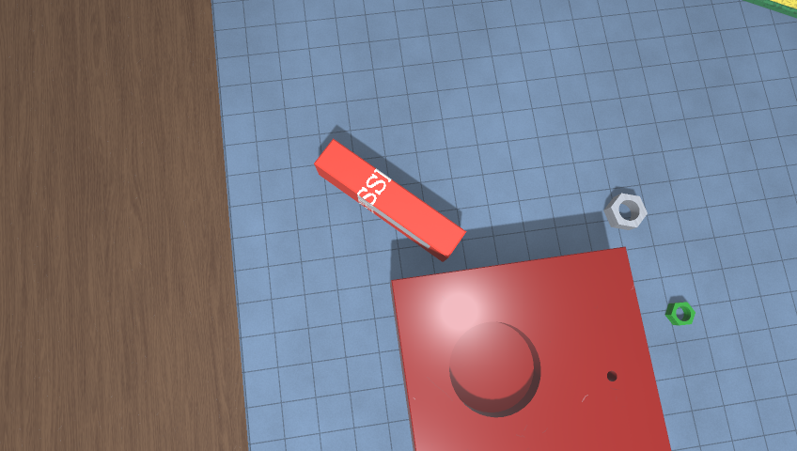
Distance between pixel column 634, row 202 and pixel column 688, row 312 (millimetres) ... 71
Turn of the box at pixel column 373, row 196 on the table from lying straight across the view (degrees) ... 35
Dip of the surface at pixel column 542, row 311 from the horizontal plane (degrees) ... 0
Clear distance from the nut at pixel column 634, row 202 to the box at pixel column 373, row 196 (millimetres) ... 91
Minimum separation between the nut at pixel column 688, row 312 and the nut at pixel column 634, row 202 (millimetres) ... 49
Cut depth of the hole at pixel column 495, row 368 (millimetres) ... 12
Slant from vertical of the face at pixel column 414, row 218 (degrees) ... 90
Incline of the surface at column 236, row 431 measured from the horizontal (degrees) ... 0
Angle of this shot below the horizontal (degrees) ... 80
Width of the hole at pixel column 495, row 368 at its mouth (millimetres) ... 46
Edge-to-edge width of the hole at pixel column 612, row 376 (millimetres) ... 5
